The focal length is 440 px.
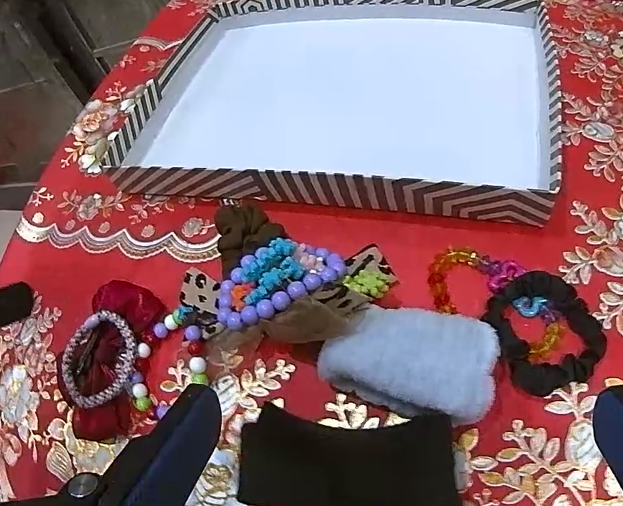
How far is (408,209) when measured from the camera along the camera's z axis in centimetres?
26.1

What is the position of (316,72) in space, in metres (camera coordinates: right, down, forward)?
(0.000, -0.155, 0.361)

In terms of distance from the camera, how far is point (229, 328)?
0.229m

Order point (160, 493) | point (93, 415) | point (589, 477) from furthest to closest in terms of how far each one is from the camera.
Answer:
point (93, 415) > point (589, 477) > point (160, 493)

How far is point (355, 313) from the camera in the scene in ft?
0.686

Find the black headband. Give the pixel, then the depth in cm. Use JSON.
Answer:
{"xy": [350, 469], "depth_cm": 18.5}

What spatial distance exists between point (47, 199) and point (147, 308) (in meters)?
0.210

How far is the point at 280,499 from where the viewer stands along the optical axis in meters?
0.186

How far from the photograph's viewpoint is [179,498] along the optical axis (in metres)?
0.088

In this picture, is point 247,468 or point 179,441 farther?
point 247,468

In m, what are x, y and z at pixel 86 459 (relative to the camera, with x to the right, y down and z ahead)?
(-0.160, 0.135, 0.250)

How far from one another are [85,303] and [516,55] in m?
0.400

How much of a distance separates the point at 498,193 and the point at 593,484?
16.4 cm

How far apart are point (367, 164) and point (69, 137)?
330 millimetres

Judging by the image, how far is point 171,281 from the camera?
29.5cm

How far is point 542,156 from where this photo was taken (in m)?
0.256

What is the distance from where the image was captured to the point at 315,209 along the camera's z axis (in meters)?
0.290

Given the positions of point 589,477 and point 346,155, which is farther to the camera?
point 346,155
